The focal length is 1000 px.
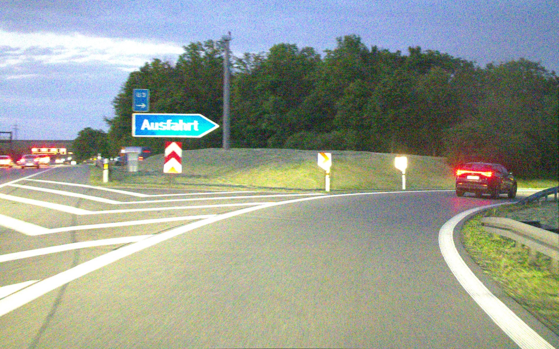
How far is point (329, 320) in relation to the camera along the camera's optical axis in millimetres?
9174

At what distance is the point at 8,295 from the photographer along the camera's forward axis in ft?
32.9

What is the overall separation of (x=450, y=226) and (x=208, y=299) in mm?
14625

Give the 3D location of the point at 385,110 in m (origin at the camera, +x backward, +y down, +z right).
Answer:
(-74.27, -4.50, 8.02)

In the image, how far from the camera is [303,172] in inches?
1775

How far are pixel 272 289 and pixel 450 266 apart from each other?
4067mm

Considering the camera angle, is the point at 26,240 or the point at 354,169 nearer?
the point at 26,240

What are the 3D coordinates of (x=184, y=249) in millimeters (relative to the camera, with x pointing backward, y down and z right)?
(-14668, 1144, -1366)

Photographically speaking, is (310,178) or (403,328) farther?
(310,178)

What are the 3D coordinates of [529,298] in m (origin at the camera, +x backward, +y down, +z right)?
(-11.46, 1.45, 2.89)

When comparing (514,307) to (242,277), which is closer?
(514,307)

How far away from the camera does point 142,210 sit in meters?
22.9

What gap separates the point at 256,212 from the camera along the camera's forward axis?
23.8 metres

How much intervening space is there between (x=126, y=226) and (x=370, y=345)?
35.7ft

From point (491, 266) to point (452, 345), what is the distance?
6.79 metres

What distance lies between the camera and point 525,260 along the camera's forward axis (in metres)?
15.2

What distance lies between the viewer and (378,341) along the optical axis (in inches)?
326

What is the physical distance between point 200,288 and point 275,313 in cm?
160

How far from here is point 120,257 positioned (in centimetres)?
1335

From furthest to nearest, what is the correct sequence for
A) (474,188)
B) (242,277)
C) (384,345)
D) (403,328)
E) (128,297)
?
(474,188), (242,277), (128,297), (403,328), (384,345)

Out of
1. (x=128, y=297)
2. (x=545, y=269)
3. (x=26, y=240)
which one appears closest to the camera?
(x=128, y=297)

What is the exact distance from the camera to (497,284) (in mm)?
12548

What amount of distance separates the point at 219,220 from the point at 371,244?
4.64m
